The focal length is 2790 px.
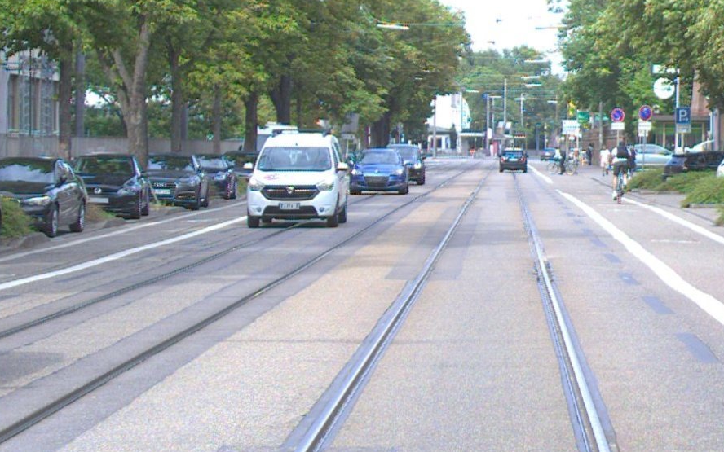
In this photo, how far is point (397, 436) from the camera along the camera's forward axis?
47.9 ft

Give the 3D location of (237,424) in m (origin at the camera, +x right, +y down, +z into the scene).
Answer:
(-0.67, 1.06, 15.11)

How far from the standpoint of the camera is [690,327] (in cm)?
2369

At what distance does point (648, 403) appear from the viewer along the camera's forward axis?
16527 millimetres

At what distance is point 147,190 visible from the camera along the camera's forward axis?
6144 cm

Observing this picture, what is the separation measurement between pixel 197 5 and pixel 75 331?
1662 inches

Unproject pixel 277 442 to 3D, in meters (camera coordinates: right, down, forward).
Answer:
(-0.43, 1.09, 14.23)

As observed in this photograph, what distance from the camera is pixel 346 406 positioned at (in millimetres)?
16292

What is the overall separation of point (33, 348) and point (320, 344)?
213 centimetres

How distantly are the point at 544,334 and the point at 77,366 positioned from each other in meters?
4.83

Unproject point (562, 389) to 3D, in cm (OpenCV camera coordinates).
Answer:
(125, 101, 1742)

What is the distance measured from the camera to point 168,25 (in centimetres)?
6782

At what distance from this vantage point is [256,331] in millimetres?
22783

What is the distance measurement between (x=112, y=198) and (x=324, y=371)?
42.9 m

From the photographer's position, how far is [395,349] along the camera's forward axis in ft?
67.6

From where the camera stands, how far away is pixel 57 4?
54.4 m
